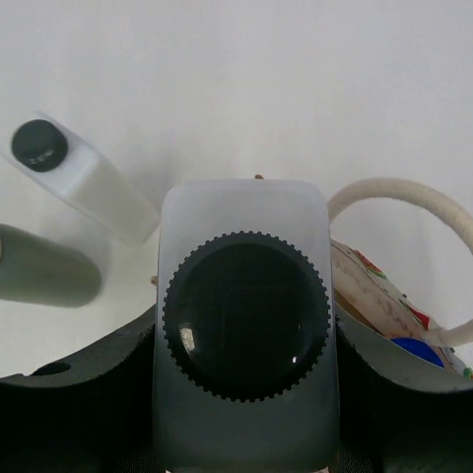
The white bottle at (43, 148) measures 4.4cm across.
The range from the camera to the white bottle at (43, 148) is 26.6cm.
